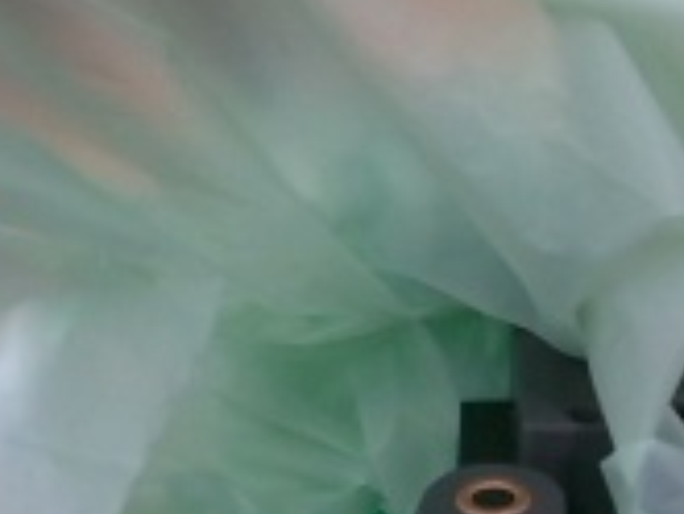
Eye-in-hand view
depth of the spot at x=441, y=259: 10 cm
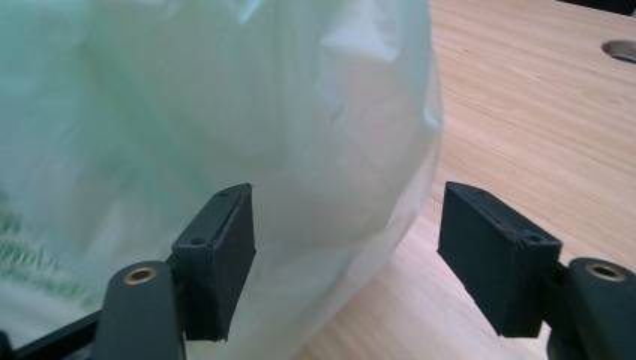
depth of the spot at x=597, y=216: 20 cm
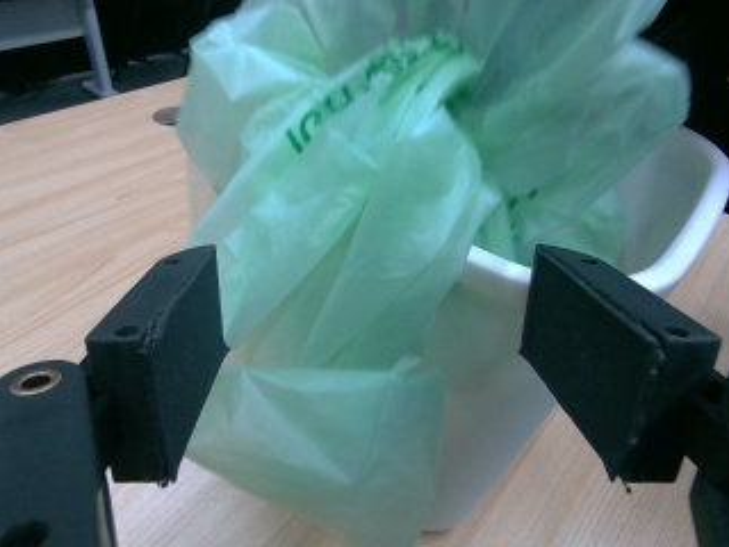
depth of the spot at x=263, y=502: 22 cm
